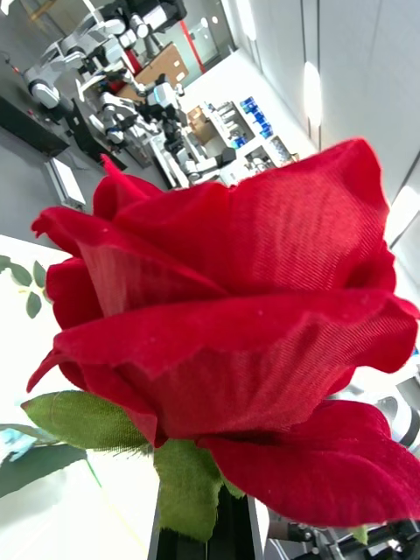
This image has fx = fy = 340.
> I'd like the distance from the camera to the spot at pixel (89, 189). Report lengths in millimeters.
3096 mm
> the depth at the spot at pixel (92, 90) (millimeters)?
4266 mm
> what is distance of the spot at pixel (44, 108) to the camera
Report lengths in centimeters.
259.8 cm
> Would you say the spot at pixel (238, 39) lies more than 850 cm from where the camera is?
no
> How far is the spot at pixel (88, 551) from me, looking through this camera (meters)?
0.383 m
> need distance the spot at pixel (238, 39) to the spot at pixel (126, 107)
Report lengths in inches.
130.5 in
